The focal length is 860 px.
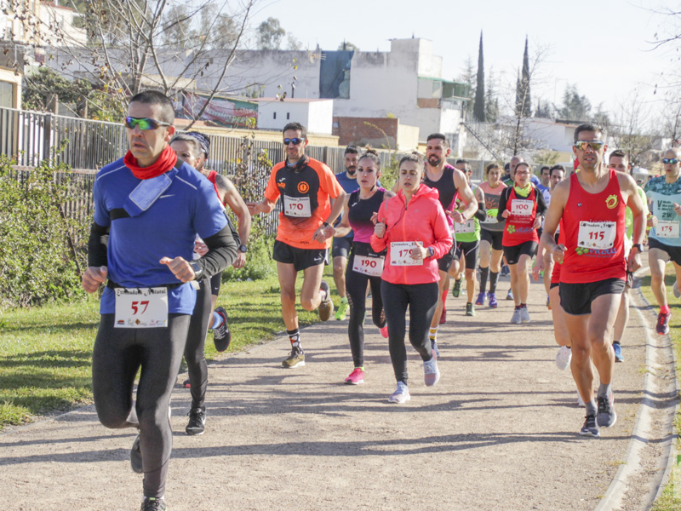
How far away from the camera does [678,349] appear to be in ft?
32.0

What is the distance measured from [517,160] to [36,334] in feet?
22.8

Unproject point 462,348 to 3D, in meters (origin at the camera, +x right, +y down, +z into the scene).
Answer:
(1.36, 1.04, 9.64)

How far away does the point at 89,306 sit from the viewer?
461 inches

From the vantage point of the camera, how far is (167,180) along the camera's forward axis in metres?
4.14

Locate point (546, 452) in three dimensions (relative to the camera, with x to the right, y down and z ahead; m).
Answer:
(1.37, 1.31, 5.79)

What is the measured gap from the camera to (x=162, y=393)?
406 centimetres

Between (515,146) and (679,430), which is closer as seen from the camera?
(679,430)

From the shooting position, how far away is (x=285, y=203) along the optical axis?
27.3ft

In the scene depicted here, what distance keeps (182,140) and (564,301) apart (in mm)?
2965

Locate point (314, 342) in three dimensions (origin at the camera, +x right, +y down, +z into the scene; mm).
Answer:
(-293, 983, 9730)

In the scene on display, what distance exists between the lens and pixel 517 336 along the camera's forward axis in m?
10.5

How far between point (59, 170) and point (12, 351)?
15.3 ft

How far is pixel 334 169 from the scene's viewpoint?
23.1 meters

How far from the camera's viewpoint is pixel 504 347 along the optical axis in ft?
32.2

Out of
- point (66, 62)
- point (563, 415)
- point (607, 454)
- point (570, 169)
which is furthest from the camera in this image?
point (570, 169)

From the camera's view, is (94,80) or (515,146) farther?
(515,146)

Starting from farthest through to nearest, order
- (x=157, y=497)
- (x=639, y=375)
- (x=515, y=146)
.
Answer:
(x=515, y=146) > (x=639, y=375) > (x=157, y=497)

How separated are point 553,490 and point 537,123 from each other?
66.0m

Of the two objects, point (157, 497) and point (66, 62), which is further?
point (66, 62)

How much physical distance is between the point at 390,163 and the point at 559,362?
16.8m

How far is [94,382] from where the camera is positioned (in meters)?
4.17

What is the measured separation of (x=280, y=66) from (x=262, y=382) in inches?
2234
